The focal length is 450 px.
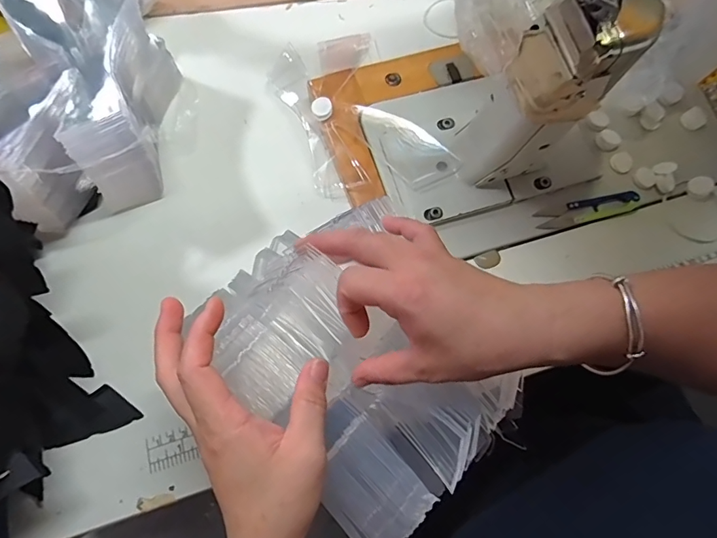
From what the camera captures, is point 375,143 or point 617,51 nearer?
point 617,51

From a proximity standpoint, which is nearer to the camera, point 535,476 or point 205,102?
point 535,476

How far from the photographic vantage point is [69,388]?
358 mm

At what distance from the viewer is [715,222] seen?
43.5cm

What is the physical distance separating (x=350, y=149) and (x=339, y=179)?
0.030 metres

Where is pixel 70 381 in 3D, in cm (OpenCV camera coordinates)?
(-23.0, 9.0, 36.0)

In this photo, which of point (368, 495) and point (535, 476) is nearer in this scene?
point (368, 495)

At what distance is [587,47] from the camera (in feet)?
0.892

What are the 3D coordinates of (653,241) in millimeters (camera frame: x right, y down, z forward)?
(280, -26, 428)

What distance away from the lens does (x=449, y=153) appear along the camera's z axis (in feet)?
1.394

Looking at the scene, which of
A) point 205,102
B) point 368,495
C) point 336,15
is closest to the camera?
point 368,495

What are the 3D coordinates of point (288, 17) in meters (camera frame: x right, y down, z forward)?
(-0.082, -0.294, 0.526)

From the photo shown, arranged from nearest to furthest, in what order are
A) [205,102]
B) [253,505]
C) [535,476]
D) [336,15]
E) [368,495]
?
[253,505] < [368,495] < [535,476] < [205,102] < [336,15]

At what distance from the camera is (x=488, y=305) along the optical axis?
0.242m

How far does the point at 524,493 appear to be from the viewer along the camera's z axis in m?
0.401

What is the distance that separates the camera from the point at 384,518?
10.18 inches

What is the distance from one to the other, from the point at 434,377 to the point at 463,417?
56mm

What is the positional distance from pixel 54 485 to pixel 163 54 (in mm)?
396

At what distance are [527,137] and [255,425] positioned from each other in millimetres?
309

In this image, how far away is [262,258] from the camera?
14.08 inches

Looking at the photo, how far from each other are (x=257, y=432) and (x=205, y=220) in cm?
23.9

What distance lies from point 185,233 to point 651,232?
0.441 meters

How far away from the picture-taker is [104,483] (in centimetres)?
33.4
